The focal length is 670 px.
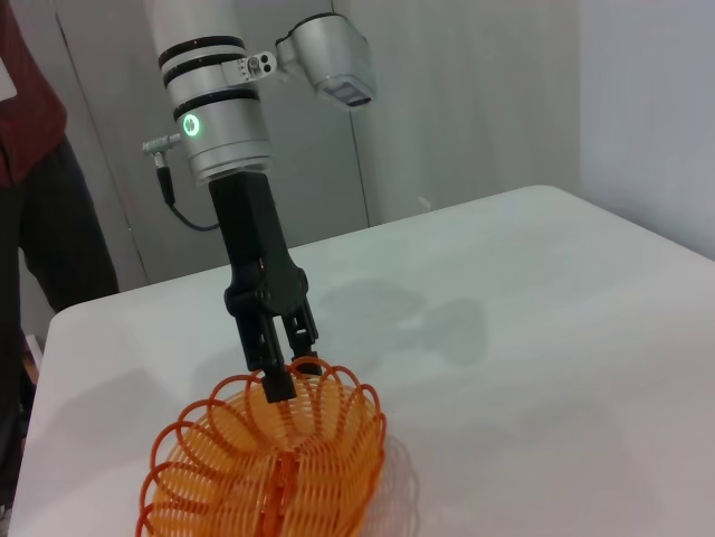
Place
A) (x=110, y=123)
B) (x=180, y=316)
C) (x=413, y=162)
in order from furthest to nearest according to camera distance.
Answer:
(x=110, y=123) > (x=413, y=162) > (x=180, y=316)

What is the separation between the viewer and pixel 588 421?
0.464 meters

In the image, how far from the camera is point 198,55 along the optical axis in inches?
15.40

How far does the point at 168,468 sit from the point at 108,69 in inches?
66.72

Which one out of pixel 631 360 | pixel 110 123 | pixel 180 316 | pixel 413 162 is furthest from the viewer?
pixel 110 123

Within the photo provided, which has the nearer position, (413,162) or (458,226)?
(458,226)

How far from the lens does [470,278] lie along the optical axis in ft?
2.203

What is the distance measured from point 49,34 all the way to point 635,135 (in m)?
1.627

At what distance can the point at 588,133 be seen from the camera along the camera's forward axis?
81.4 centimetres

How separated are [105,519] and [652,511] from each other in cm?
33.3

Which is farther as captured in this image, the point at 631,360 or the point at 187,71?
the point at 631,360

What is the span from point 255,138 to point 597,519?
0.295m

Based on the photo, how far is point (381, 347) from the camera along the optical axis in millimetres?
578

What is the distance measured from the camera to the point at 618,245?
2.274 ft

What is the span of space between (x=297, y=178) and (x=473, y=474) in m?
1.737

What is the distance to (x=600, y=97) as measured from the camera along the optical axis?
77.0 centimetres

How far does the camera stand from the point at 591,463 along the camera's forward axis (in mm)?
428

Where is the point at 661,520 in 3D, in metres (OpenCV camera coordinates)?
(0.166, 0.140, 0.382)

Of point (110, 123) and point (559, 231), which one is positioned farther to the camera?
point (110, 123)

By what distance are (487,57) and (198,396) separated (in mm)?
727

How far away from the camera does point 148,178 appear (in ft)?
6.532

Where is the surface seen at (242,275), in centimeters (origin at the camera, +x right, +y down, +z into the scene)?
(-7.3, 0.3, 40.6)

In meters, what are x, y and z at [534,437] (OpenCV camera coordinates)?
(0.113, 0.112, 0.455)
